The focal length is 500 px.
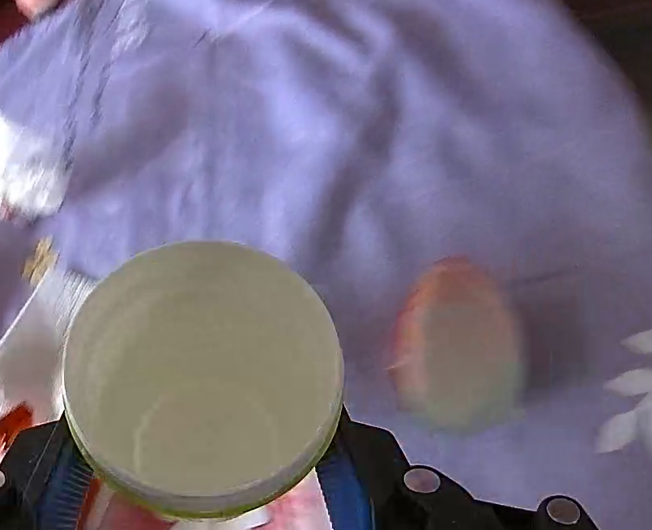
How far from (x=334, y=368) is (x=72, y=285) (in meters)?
0.275

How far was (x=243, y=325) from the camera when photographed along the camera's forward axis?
9.0cm

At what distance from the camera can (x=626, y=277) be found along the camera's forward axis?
19.9 cm

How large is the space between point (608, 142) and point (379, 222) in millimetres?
132

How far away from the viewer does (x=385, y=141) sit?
267 millimetres

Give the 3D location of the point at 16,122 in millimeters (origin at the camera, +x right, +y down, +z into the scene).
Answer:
(-312, -151, 426)

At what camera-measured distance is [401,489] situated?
0.077 m

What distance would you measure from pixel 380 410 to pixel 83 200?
0.262 m

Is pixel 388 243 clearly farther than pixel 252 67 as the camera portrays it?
No

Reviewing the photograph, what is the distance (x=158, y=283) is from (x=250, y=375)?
0.98 inches

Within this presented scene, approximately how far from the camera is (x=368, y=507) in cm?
7.5

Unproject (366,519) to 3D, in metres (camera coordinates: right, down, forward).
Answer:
(0.008, 0.041, 0.073)

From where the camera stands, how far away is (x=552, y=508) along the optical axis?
7.4 cm

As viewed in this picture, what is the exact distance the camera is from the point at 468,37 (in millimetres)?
277

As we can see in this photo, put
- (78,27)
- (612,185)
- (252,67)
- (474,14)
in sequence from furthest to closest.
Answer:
1. (78,27)
2. (252,67)
3. (474,14)
4. (612,185)

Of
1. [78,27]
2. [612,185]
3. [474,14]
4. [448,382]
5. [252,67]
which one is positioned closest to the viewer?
[448,382]

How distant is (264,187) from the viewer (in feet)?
0.931

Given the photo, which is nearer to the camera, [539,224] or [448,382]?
[448,382]

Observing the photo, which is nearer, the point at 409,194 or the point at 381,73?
the point at 409,194

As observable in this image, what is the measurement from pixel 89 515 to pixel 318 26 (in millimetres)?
343

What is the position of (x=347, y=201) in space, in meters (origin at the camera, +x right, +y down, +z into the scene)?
(0.012, -0.033, 0.261)

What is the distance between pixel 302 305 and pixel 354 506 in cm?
3.9

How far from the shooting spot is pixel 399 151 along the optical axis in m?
0.262
